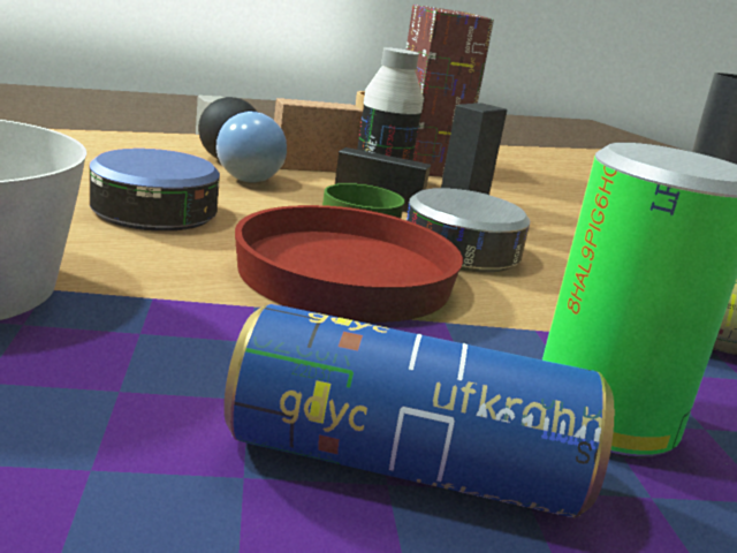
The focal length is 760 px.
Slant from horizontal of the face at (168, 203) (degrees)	90°
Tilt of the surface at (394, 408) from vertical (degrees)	26°
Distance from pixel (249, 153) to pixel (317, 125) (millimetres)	103 millimetres
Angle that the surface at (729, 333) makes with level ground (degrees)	78°
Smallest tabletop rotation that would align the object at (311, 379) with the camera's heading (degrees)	83°
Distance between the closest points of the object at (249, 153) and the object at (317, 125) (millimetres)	26 millimetres
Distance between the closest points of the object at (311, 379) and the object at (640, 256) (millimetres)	14 millimetres
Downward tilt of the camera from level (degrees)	21°
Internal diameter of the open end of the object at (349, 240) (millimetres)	130 millimetres
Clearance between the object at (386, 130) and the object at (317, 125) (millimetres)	14 millimetres
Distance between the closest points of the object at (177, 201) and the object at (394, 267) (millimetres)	41 millimetres
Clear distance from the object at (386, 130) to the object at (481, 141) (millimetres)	59 millimetres
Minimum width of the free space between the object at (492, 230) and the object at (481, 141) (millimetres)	11 millimetres
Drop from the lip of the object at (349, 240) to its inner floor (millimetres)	17 millimetres
